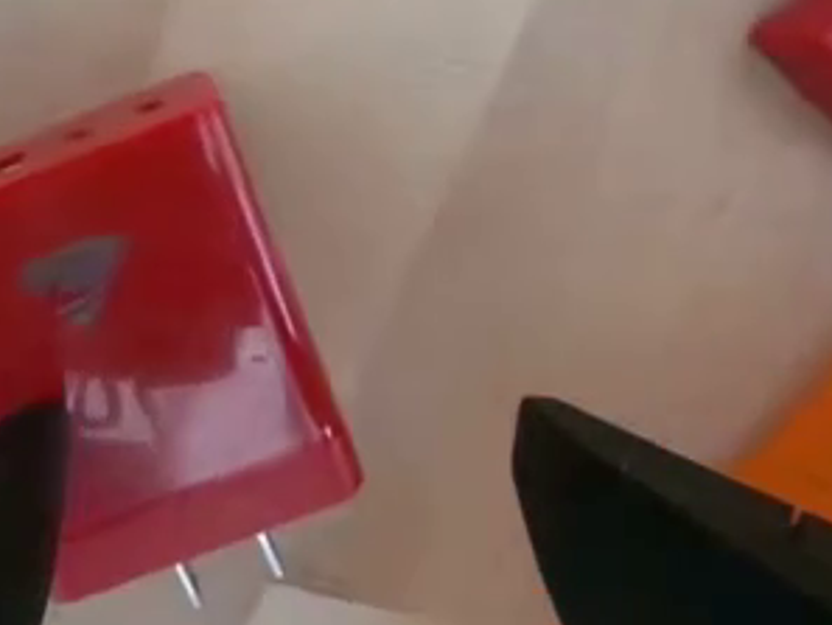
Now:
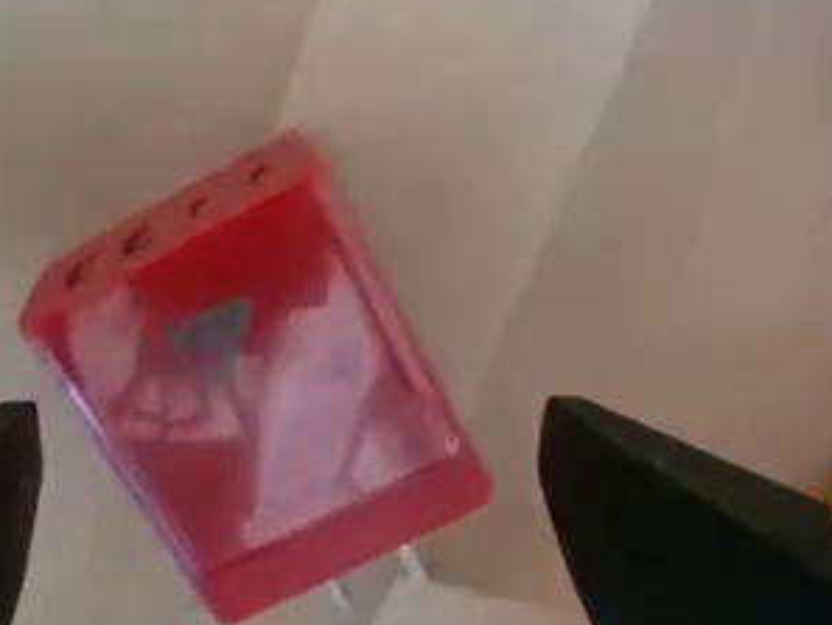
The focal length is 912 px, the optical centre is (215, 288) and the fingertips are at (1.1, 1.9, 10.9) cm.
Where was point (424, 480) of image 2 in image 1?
[290, 465]
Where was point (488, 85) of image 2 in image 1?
[374, 55]
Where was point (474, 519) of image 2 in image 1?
[346, 519]
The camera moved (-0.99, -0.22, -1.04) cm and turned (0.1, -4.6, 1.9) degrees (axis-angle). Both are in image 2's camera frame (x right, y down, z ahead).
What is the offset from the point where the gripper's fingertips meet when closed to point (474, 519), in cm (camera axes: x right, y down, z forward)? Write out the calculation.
Match in image 1: (346, 519)
Lens distortion: small
With the camera's turn undone = (346, 519) rotated by (-0.1, 4.6, -1.9) degrees = (430, 518)
Shift in x = 430 − 474 = -44 px
Pixels from centre = 430 − 215 = 215 px
Depth = (focal length × move right − pixels from centre × move ahead) ÷ shift = (912 × (-0.99) − 215 × (-1.04)) ÷ (-44) = (-902.88 − (-223.6)) ÷ (-44) = -679.28 ÷ (-44) = 15.4 cm
Right of the camera = (x − centre x) × depth ÷ focal length = (474 − 215) × 15.4 ÷ 912 = 4.4 cm
Down from the camera = (y − centre y) × depth ÷ focal length = (519 − 288) × 15.4 ÷ 912 = 3.9 cm
Offset = (right, down, depth) − fingertips = (4.4, 3.9, 15.4) − (1.1, 1.9, 10.9) = (3.3, 2.0, 4.5) cm
Is that point where the fingertips would close? no
